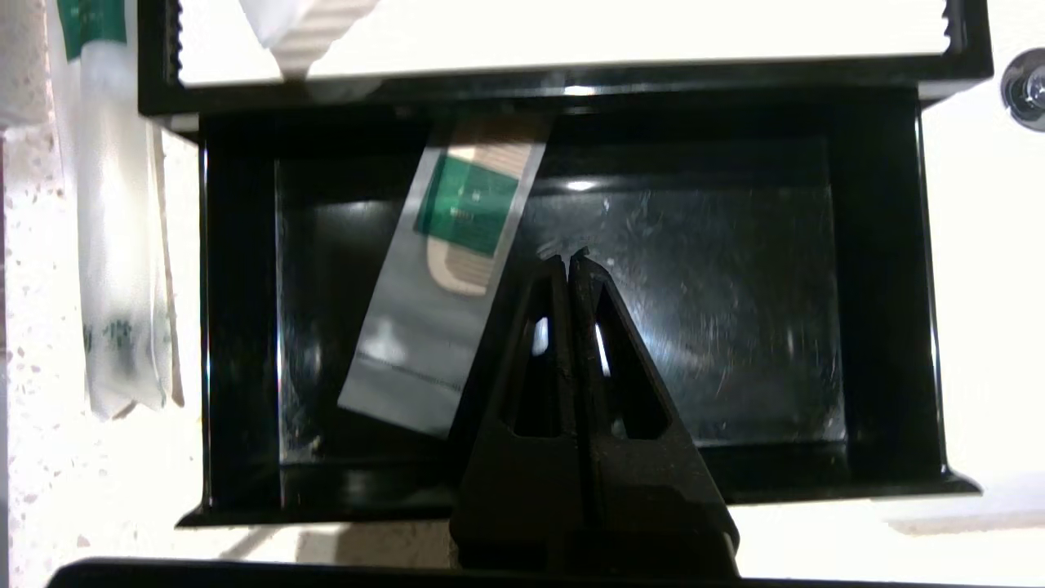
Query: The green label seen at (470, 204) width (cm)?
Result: 2.9 cm.
